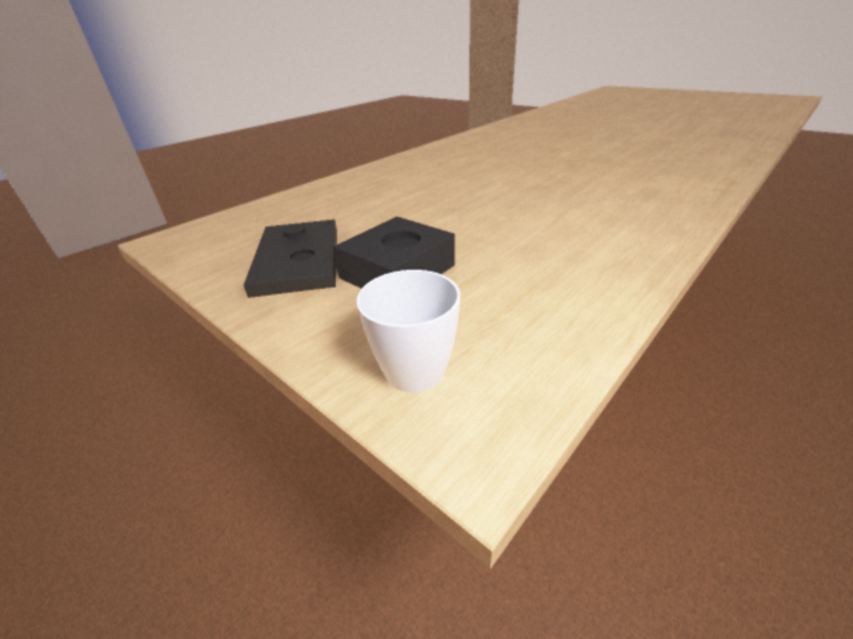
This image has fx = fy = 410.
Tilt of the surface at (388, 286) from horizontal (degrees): 86
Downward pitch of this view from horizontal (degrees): 36
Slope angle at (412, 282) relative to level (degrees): 86
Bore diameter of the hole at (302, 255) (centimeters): 3
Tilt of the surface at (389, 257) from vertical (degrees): 90
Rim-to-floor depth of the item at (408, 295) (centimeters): 9
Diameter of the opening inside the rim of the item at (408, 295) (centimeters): 8
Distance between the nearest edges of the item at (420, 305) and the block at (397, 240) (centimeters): 8
